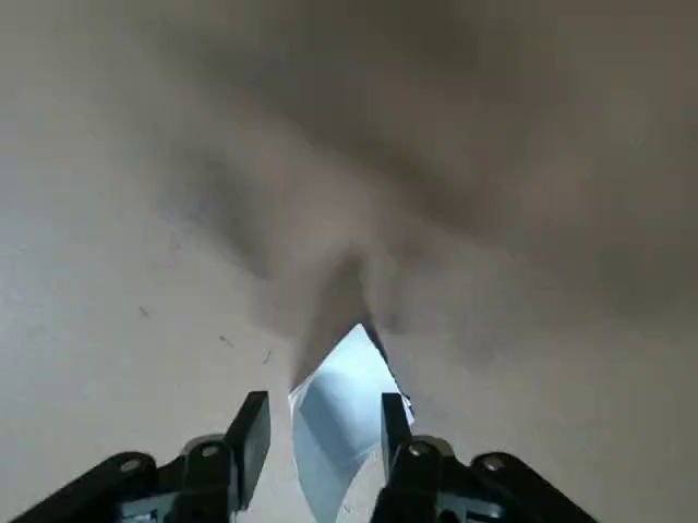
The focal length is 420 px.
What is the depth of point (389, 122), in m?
0.16
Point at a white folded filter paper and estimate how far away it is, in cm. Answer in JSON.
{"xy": [337, 413], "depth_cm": 18.6}
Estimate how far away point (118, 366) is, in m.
0.18
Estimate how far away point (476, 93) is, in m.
0.16
